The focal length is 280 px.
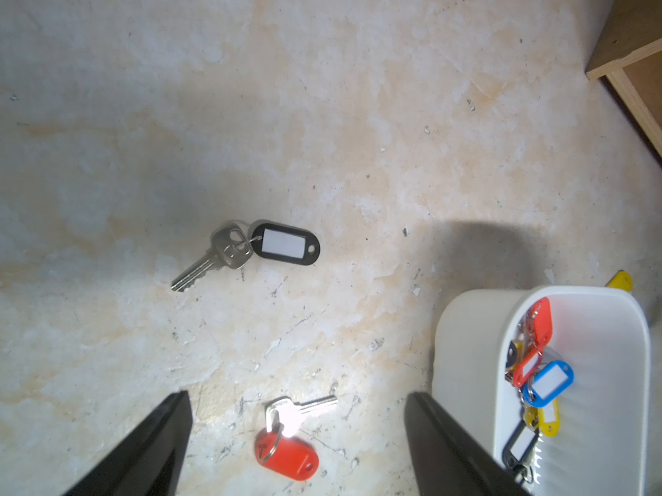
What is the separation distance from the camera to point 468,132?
0.25 meters

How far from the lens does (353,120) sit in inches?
8.18

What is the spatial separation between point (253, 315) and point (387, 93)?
18.5 centimetres

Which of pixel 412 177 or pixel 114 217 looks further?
pixel 412 177

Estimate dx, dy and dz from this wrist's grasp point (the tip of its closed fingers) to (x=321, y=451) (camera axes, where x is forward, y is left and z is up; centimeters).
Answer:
(10.4, -0.1, -8.6)

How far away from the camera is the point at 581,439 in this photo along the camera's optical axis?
26.4cm

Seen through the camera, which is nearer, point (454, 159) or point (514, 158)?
point (454, 159)

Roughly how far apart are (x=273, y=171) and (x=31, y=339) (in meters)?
0.16

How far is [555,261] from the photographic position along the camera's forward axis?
0.30m

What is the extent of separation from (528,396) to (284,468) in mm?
224

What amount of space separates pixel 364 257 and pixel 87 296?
6.87 inches

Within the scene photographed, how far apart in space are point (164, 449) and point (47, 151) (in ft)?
0.52

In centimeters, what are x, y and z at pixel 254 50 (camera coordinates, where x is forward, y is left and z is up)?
(17.9, 5.1, 12.2)

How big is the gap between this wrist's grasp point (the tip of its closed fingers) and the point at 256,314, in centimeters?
9.5

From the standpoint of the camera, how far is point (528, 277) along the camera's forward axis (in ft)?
0.92

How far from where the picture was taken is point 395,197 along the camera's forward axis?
222mm

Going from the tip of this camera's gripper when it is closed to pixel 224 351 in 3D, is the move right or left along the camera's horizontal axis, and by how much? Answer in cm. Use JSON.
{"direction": "left", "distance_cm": 6.0}

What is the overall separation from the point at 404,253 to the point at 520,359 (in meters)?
0.15

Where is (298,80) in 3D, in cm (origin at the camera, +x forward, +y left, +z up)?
(19.1, 2.3, 10.9)

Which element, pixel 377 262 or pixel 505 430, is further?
pixel 505 430

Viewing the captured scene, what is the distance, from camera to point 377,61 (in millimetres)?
216

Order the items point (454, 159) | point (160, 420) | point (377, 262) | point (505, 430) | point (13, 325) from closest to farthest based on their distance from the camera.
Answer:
point (160, 420) < point (13, 325) < point (377, 262) < point (454, 159) < point (505, 430)

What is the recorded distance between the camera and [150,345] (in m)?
0.15

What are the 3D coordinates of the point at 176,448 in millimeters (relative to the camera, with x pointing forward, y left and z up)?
(79, 46, -56)

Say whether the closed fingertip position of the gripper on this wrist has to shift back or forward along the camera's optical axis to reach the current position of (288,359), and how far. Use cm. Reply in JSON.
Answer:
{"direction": "forward", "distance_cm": 9.4}

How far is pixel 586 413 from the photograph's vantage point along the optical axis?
26.2 cm

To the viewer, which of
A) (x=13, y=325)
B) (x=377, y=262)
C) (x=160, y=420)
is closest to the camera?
(x=160, y=420)
